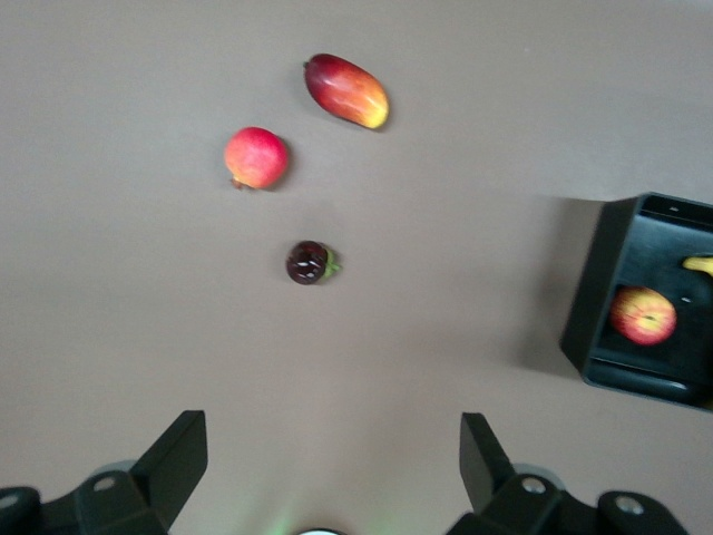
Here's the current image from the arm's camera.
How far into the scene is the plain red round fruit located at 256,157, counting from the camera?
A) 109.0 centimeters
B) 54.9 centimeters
B
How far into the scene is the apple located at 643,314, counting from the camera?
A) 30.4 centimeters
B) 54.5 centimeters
B
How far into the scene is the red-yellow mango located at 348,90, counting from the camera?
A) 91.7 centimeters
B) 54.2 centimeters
B
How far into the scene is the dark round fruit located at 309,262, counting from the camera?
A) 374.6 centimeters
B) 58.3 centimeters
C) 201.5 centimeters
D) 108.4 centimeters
B
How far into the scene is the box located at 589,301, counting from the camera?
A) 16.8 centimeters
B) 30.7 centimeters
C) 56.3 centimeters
C
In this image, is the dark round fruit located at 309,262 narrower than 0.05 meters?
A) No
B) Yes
A
